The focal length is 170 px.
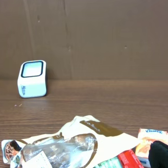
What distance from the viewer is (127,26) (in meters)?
0.548

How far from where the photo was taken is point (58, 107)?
0.472 m

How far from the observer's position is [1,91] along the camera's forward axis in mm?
592

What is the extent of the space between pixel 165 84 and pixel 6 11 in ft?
1.966

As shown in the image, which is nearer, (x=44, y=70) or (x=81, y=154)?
(x=81, y=154)

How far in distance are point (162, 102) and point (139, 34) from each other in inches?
8.82

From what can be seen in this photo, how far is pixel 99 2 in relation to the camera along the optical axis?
0.533 meters

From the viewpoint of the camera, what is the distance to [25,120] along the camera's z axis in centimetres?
42.5

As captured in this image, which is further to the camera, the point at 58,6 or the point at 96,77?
the point at 96,77

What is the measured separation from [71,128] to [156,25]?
16.06 inches

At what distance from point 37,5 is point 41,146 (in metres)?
0.469

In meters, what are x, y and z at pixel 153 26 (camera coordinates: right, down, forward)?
(0.210, -0.176, 0.538)

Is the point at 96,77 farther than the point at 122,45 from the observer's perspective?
Yes

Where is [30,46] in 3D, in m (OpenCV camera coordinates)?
(-0.203, -0.143, 0.628)

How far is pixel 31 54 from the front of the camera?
25.26 inches

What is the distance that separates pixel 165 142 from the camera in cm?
30.6

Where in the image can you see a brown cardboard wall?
[112, 35]

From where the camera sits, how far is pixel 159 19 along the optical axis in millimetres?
527
